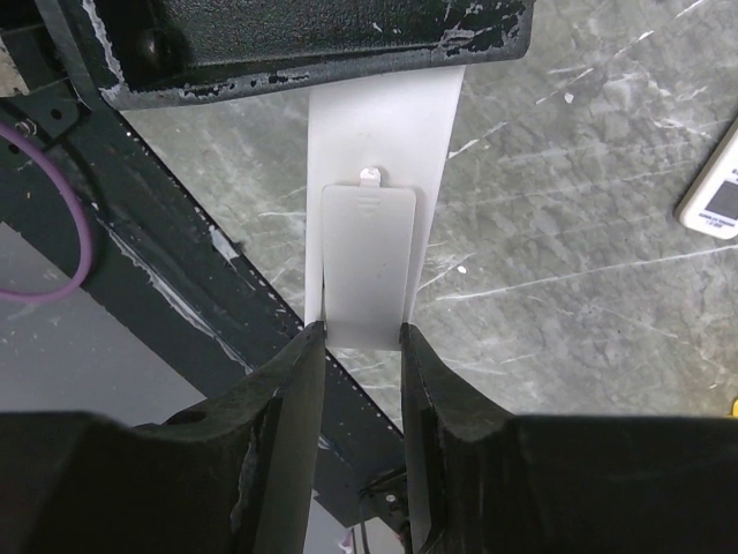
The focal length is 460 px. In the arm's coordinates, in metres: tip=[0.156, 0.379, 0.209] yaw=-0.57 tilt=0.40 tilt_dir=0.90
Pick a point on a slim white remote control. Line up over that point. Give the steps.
Slim white remote control: at (708, 208)
Going straight down, the gripper lands at: (361, 323)
Error right in the image ≈ 0.248 m
Error up in the image ≈ -0.022 m (measured parallel to the ground, though from here the point appears above the landing spot)
Image right, in the arm's axes = (cos(yaw), sin(yaw)) = (cos(-0.57), sin(-0.57)) = (0.842, -0.540)
Image up, in the arm's axes = (-sin(yaw), cos(yaw)) = (0.540, 0.842)
Move = error right * image right + error up * image up = 0.248 * (0.842, -0.540) + (-0.022) * (0.540, 0.842) = (0.197, -0.152) m
Goal = tip + move = (0.156, 0.379) + (0.197, -0.152) = (0.353, 0.227) m
Distance to move = sqrt(0.197^2 + (-0.152)^2) = 0.249 m
Lined up to begin with (within 0.02 m)? 0.249 >= 0.02, so no
